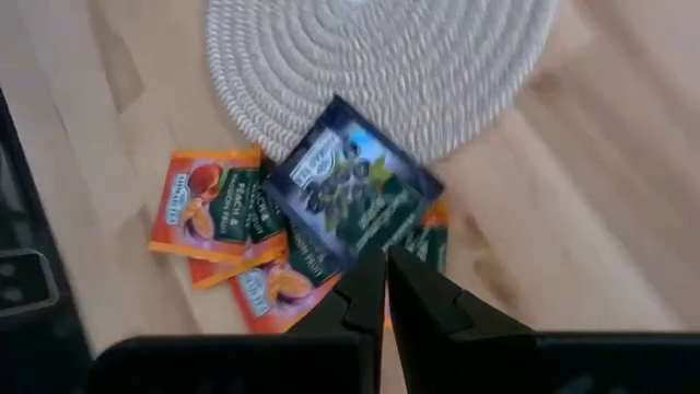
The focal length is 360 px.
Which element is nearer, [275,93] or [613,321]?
[613,321]

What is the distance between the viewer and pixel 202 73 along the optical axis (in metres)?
0.23

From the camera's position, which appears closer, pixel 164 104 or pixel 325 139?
pixel 325 139

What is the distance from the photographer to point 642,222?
0.480 feet

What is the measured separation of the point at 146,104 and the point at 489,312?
0.26m

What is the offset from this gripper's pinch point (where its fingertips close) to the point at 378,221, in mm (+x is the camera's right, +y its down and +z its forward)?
(1, -7, 62)

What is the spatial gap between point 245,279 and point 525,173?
0.516 feet

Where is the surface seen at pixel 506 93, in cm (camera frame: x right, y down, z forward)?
(6.9, -4.7, 16.2)

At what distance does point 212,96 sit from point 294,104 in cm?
6.4

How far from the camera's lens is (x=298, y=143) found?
190 mm

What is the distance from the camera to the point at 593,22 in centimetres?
15.6

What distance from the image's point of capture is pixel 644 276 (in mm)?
145

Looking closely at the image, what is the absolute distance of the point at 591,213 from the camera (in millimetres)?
153

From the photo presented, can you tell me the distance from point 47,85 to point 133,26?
0.10 m

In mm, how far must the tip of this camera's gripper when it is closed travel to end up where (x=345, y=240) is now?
69

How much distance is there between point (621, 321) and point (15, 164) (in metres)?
0.42

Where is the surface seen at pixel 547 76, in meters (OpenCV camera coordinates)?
(0.088, -0.055, 0.161)

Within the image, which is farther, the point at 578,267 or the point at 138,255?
the point at 138,255

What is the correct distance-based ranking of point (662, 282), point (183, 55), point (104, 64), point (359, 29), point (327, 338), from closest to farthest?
point (327, 338) → point (662, 282) → point (359, 29) → point (183, 55) → point (104, 64)

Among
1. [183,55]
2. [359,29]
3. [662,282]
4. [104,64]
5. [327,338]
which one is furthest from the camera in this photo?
[104,64]

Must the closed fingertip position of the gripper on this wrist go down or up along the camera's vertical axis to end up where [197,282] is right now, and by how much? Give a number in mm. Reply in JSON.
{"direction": "down", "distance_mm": 34}

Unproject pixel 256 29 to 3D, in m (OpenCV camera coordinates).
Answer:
(-0.059, -0.100, 0.211)

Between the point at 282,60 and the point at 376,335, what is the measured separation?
18.1cm

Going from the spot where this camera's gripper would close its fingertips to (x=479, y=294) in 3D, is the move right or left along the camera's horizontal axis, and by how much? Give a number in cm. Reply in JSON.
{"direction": "right", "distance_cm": 4.8}

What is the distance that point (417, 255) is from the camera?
6.63 inches

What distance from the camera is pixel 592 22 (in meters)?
0.16

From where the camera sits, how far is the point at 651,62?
5.83 inches
